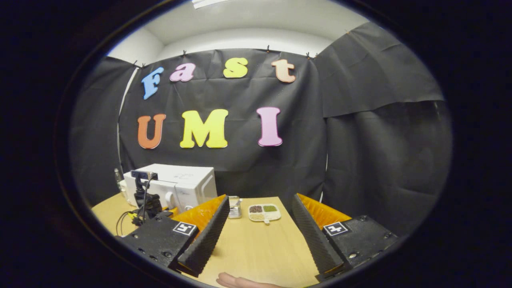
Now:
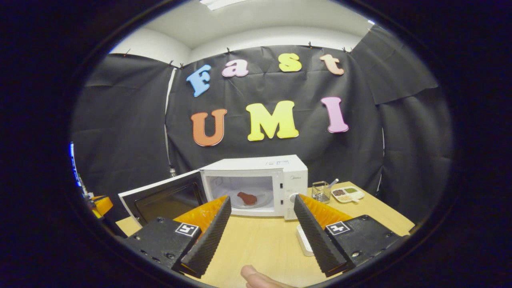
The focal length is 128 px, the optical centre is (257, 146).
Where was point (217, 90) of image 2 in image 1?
[162, 94]
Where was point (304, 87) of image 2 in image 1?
[243, 95]
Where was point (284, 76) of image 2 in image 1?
[225, 83]
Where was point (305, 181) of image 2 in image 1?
[194, 198]
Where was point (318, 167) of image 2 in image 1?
[245, 179]
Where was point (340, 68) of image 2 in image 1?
[292, 75]
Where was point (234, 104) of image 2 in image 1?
[173, 109]
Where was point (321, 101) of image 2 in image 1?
[257, 111]
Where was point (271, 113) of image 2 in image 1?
[203, 121]
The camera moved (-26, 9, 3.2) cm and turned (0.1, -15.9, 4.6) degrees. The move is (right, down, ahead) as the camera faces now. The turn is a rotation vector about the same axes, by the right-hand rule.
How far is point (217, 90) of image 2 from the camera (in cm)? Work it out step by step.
Match in image 1: (162, 94)
Lens distortion: too large to triangulate
Estimated depth ≈ 92.6 cm
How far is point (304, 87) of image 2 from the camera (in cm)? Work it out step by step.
Match in image 1: (243, 95)
Lens distortion: too large to triangulate
Estimated depth ≈ 83.6 cm
